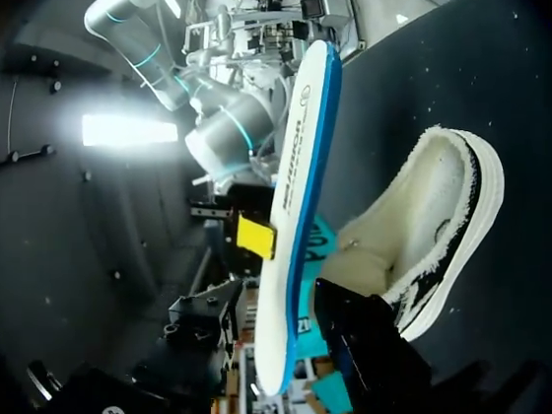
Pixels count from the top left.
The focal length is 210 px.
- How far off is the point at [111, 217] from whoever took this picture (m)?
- 2.173 meters
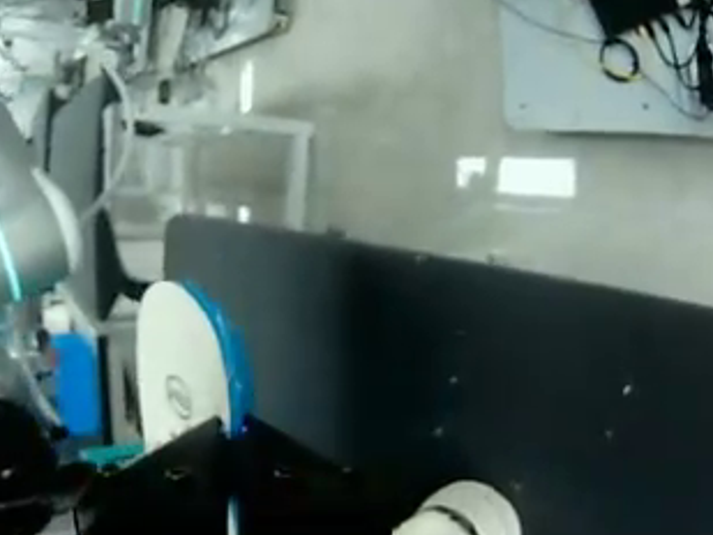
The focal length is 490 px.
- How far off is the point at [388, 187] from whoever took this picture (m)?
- 1.367 meters
